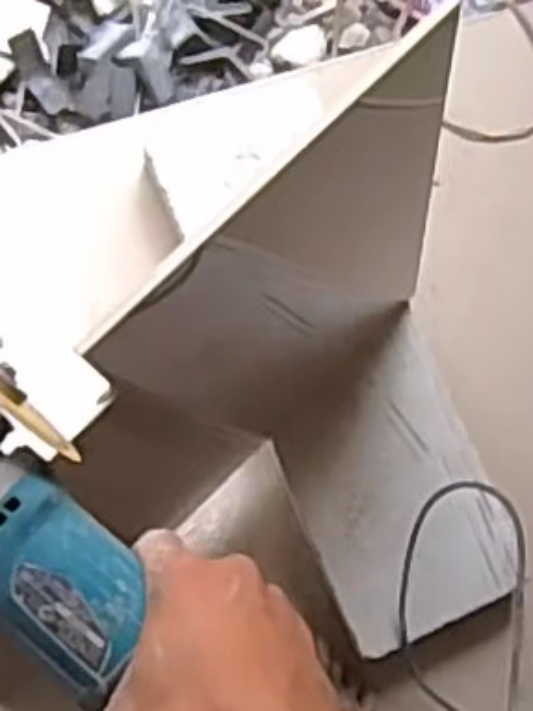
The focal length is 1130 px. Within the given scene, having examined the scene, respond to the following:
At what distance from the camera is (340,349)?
1.184 meters

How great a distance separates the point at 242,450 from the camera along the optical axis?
3.891 feet

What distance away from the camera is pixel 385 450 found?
3.841 feet

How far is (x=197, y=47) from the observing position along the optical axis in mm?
1303

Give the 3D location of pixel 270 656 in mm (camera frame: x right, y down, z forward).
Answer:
(2, 120, 461)

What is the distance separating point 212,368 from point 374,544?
0.248 meters

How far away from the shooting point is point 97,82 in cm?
127.8

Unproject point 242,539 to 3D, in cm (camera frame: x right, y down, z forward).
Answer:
(-2.4, 19.3, 120.5)

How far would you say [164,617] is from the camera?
468 millimetres

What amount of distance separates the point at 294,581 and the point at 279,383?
0.212 m

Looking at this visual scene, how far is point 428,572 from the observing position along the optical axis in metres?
1.147

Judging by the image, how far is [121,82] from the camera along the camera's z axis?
4.223ft

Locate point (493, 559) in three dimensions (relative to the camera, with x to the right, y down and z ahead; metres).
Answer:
(0.237, 0.212, 1.176)

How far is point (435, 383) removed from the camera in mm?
1177
